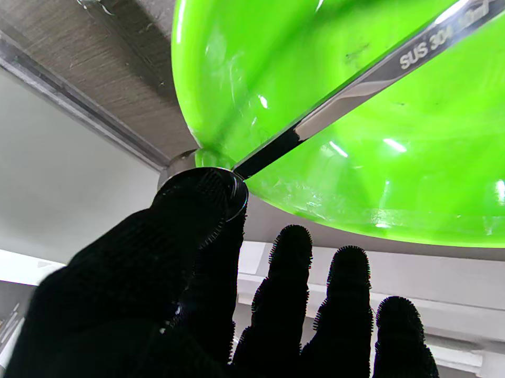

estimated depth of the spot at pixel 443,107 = 13.0 centimetres
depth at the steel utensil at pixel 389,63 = 7.9 centimetres
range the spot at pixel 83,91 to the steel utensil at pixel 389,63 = 18.6 centimetres
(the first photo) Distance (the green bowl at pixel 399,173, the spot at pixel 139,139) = 19.1 centimetres
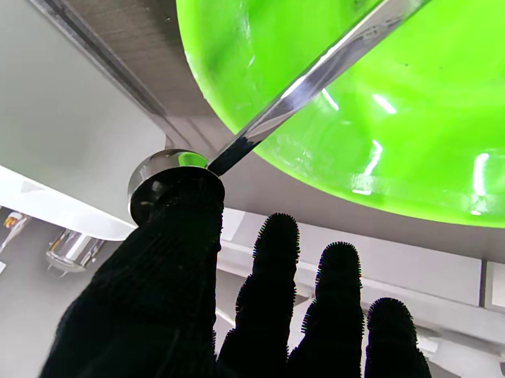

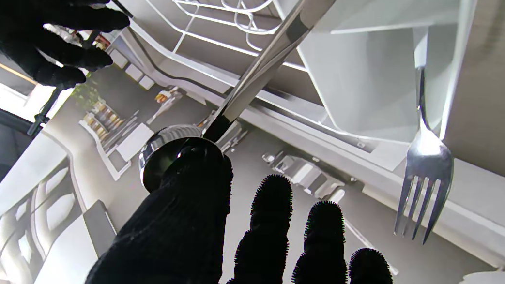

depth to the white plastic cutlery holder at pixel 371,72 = 15.7 centimetres
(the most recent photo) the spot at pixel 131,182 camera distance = 57.3 centimetres
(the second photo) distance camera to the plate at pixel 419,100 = 15.1 centimetres
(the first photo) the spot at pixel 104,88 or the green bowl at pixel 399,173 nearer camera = the green bowl at pixel 399,173
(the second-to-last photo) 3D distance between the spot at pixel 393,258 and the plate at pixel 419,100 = 28.3 centimetres
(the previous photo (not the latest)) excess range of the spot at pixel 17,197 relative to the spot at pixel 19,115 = 4.1 centimetres
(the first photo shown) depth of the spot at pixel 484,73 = 11.2 centimetres
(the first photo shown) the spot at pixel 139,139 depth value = 23.5 centimetres
